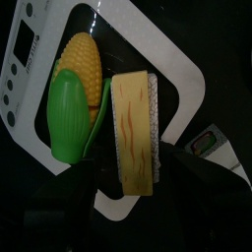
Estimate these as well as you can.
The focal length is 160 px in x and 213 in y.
farther of the point at (44, 146) and the point at (65, 96) = point at (44, 146)
the point at (58, 170) ↔ the point at (46, 146) distance (cm) = 2.3
the point at (58, 170) minus the point at (61, 225) depth (cm) = 9.3
